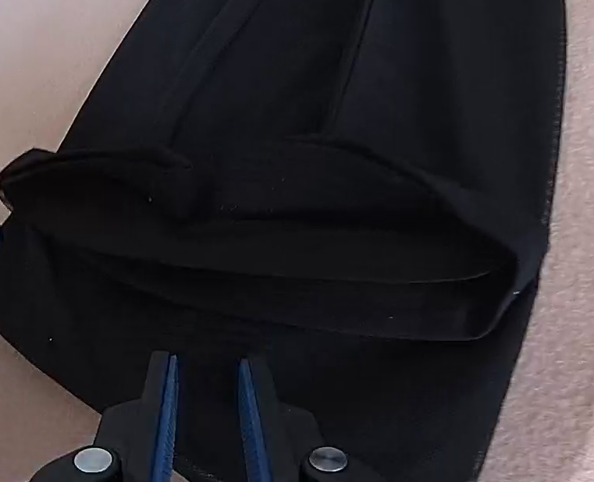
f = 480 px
- Judging by depth only, is the spot at column 70, row 403 nearer to the viewer than the spot at column 229, row 55?
A. No B. Yes
- B
- Identify whichever of the spot at column 225, row 82 and the spot at column 423, row 395 lies farther from the camera.
A. the spot at column 423, row 395 B. the spot at column 225, row 82
- B
- distance from camera to the spot at column 222, row 398?
A. 144 mm B. 79 mm
- A
